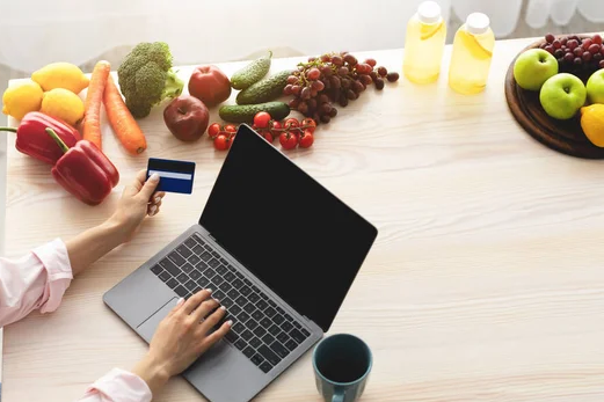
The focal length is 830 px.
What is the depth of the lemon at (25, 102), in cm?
153.8
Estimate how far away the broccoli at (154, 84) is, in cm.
155.1
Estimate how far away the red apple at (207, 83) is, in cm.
156.1
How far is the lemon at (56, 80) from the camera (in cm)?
157.3
